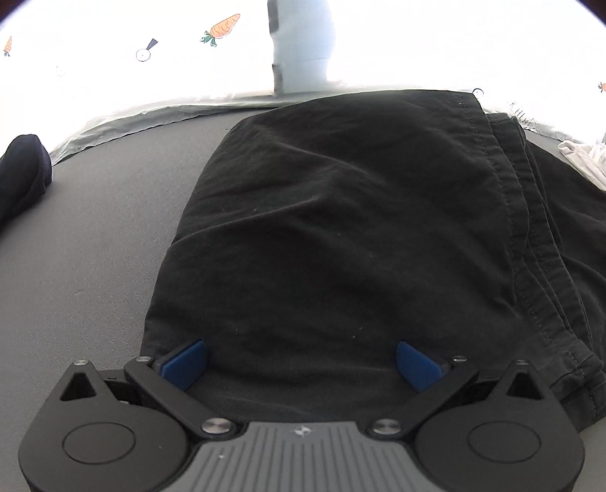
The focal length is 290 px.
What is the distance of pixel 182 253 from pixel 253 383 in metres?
0.09

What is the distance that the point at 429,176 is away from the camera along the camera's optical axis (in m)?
0.18

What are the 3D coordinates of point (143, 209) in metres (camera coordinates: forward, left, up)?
(0.264, 0.162, 0.041)

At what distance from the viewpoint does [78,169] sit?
0.37 m

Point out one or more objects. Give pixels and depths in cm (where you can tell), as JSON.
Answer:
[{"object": "grey table", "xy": [78, 240], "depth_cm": 24.0}, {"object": "bright carrot-print curtain", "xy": [221, 29]}, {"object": "black trousers", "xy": [340, 225], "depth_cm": 17.2}]

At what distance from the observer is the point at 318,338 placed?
0.472 feet

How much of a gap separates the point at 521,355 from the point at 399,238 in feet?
0.35

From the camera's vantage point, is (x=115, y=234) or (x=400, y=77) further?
(x=400, y=77)

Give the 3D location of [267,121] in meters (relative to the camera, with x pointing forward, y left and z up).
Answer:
(0.232, 0.030, 0.107)

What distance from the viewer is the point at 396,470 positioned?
0.136 feet

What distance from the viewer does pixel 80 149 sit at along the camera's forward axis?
425mm

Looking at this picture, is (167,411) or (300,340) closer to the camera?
(167,411)

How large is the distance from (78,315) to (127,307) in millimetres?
52

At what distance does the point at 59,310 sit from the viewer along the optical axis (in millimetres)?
180

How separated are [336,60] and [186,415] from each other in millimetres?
474

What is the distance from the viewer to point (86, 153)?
0.41m

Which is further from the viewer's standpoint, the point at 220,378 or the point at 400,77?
the point at 400,77

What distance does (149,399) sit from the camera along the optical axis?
0.228 feet
